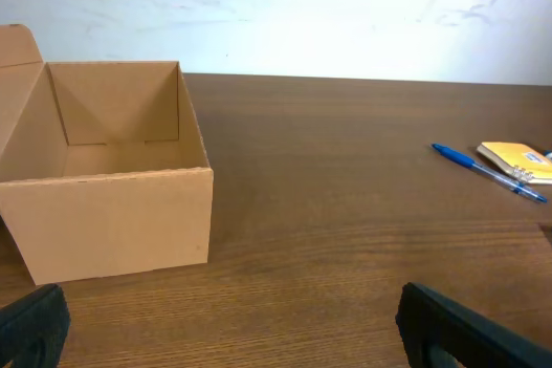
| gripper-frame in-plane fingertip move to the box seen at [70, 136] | Left 19cm, down 5cm. |
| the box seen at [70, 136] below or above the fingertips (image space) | Above. |
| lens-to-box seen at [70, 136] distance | 39cm. |
